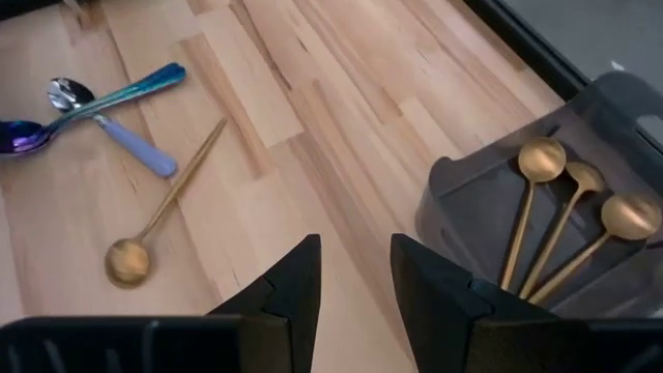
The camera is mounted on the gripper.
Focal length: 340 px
(1) Please find the distance between the gold spoon @ x=127, y=257 and the gripper's fingertips. Measure in m. Digits only.
Solution: 0.239
(2) What's the distance from the claw tips to the iridescent spoon @ x=26, y=135 in m? Digits only.
Solution: 0.357
(3) How much up or down, in tool terms, separates the jaws' aim from the silver spoon @ x=69, y=94 in m? Digits only. Count down as positive.
Solution: -0.026
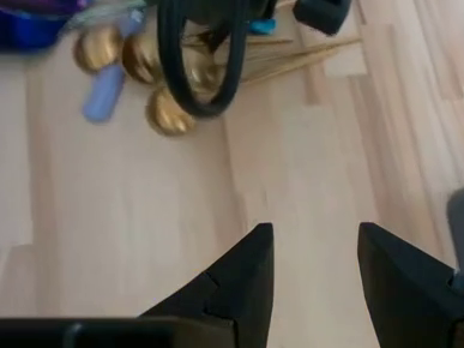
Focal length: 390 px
(4) Please find the distance between the lavender-handled utensil @ x=108, y=84 and the gripper's fingertips. Measure in m. Digits only.
Solution: 0.242
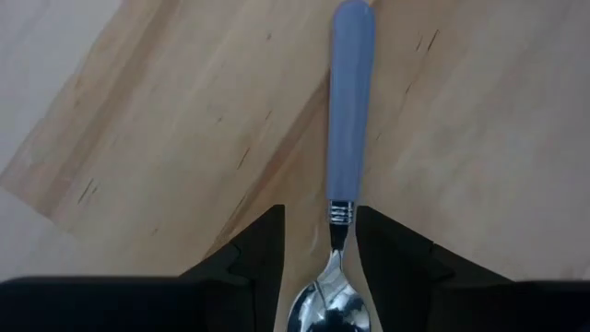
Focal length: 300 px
(5) Please find the distance between the spoon and the gripper's fingertips. Measure in m. Digits only.
Solution: 0.040
